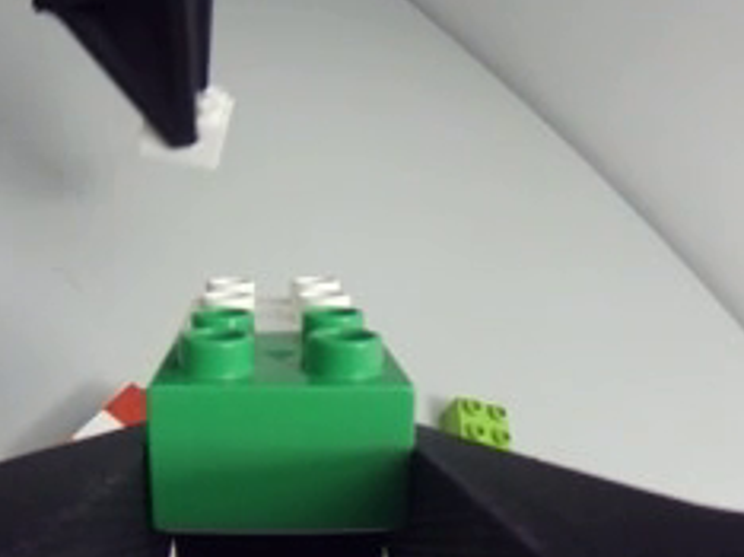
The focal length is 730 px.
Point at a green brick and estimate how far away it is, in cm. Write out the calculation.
Pixel: (287, 405)
Endpoints: (151, 421), (411, 421)
Size in the image = 411 - 151 = 260 px
Actual size ≈ 3.1 cm
Distance = focal length * actual size / size in the image = 730 * 3.1 / 260 = 8.7 cm
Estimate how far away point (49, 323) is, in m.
0.331
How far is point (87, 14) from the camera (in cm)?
22.0
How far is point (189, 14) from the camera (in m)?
0.224
